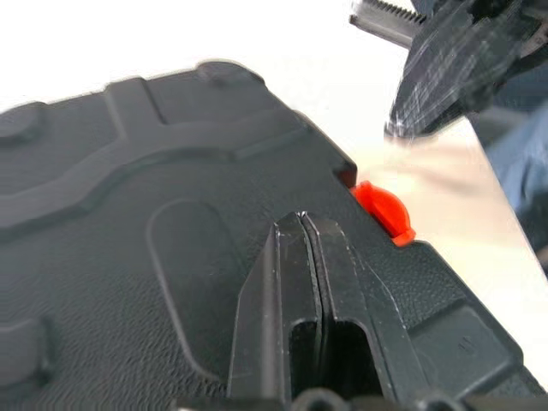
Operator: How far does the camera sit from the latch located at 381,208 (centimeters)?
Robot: 11.8
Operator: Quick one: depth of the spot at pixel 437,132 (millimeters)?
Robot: 103
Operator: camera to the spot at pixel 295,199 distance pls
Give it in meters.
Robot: 0.117
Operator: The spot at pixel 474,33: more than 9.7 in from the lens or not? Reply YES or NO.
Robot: NO
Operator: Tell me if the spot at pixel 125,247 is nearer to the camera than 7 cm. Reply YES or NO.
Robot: NO
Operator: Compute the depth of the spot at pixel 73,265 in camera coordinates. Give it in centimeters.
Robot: 10.0
